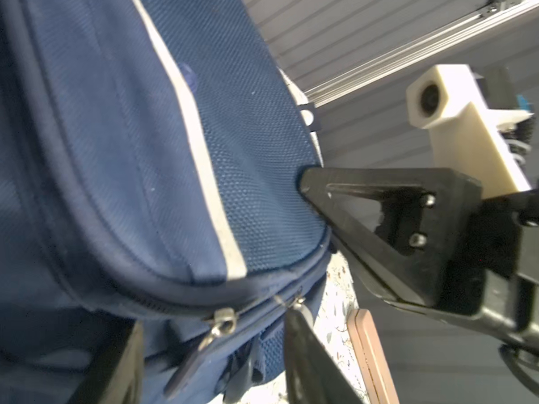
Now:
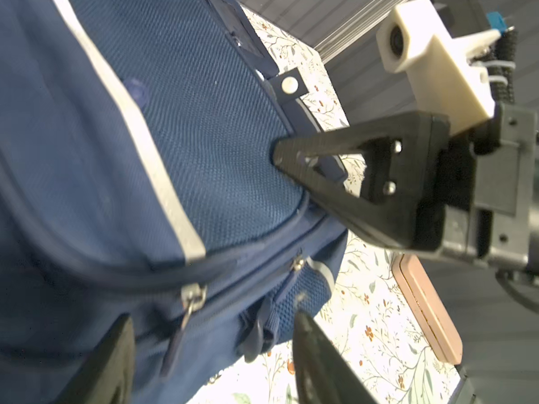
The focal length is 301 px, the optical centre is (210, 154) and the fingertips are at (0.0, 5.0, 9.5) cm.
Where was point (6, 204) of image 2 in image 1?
[51, 167]
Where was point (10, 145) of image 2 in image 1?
[65, 95]
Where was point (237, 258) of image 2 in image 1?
[271, 286]
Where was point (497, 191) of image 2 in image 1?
out of view
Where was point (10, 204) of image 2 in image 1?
[57, 167]
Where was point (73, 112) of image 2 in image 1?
[125, 80]
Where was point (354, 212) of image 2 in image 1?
[379, 259]
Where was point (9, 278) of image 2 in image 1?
[14, 259]
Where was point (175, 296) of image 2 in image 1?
[205, 318]
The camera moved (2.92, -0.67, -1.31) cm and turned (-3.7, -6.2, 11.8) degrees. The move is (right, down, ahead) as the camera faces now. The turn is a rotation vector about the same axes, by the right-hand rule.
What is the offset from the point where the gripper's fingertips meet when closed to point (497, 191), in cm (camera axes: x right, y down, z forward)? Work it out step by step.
Match in image 1: out of view, so can't triangulate
Depth ≈ 12.2 cm
Right of the camera = (x − centre x) × depth / focal length = (497 − 210) × 12.2 / 301 = 11.6 cm
Down from the camera = (y − centre y) × depth / focal length = (191 − 154) × 12.2 / 301 = 1.5 cm
From the fingertips = (right, down, depth) − fingertips = (11.6, 1.5, 12.2) − (0.0, 5.0, 9.5) = (11.6, -3.5, 2.7) cm
Between the fingers? no
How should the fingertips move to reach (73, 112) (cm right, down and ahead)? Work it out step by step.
Match in image 1: (125, 80)
Lens distortion: small
With the camera's turn undone = (125, 80) rotated by (3.7, 6.2, -11.8) degrees = (143, 77)
Disparity in x = 143 − 73 = 70 px
Pixels from centre = 143 − 210 = -67 px
Depth = (focal length × move right − pixels from centre × move ahead) / disparity = (301 × 2.92 − (-67) × (-1.31)) / 70 = (878.92 − 87.77) / 70 = 791.15 / 70 = 11.3 cm
Right of the camera = (x − centre x) × depth / focal length = (73 − 210) × 11.3 / 301 = -5.1 cm
Down from the camera = (y − centre y) × depth / focal length = (112 − 154) × 11.3 / 301 = -1.6 cm
From the fingertips = (right, down, depth) − fingertips = (-5.1, -1.6, 11.3) − (0.0, 5.0, 9.5) = (-5.1, -6.6, 1.8) cm
Between the fingers? no
